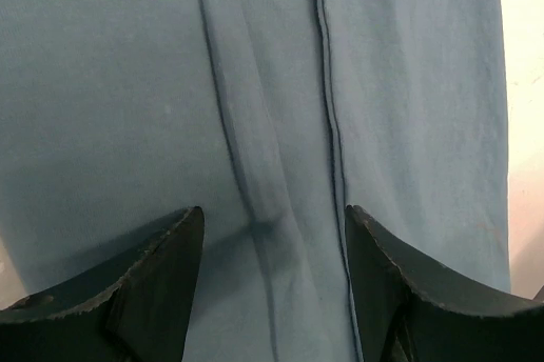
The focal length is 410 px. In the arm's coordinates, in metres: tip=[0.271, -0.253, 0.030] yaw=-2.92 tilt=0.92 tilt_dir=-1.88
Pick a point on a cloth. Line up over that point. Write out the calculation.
Cloth: pixel (268, 58)
Where the gripper would land: (247, 202)
Gap right in the image ≈ 0.010 m
Gap up in the image ≈ 0.058 m
Image right, in the arm's axes = (cos(yaw), sin(yaw)) = (cos(-2.92), sin(-2.92)) = (-0.976, -0.220)
Image up, in the arm's axes = (-sin(yaw), cos(yaw)) = (0.220, -0.976)
Move = gap right * image right + gap up * image up = 0.010 * (-0.976, -0.220) + 0.058 * (0.220, -0.976) = (0.003, -0.059) m
Target = tip + move = (0.271, -0.253) + (0.003, -0.059) = (0.274, -0.312) m
Distance to move = sqrt(0.003^2 + (-0.059)^2) = 0.059 m
Already lined up (within 0.02 m)? 0.059 >= 0.02, so no
